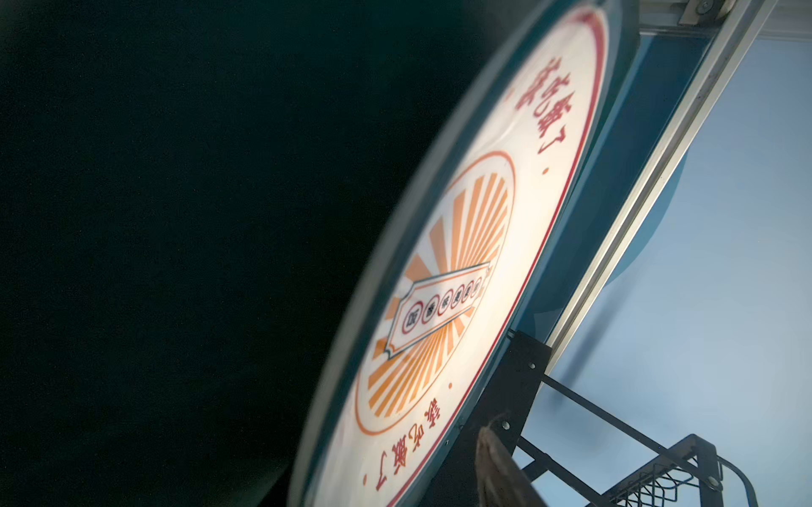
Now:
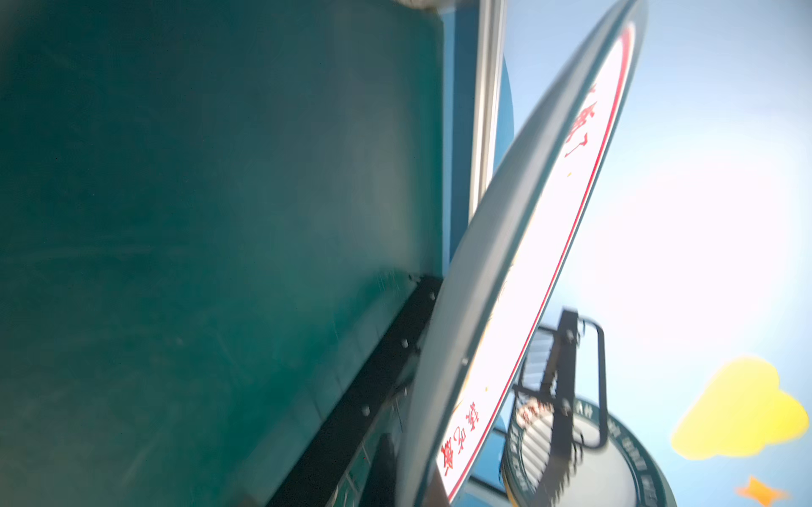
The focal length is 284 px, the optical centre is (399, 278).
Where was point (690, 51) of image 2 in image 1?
out of view
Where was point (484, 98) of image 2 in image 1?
[661, 159]
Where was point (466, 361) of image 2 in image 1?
moved
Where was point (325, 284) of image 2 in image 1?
hidden
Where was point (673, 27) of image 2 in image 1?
out of view
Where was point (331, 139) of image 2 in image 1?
hidden
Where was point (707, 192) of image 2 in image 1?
out of view
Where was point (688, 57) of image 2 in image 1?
out of view
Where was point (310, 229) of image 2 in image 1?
hidden
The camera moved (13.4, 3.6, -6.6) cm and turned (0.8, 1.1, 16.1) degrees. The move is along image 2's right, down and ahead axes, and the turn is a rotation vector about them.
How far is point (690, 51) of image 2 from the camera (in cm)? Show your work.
Same point in image 1: out of view, so can't triangulate
Depth ~ 33.0 cm
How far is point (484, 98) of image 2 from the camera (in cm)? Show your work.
Same point in image 1: (661, 159)
Lens distortion: small, but non-square pixels can throw off triangulation
Depth ~ 41.3 cm
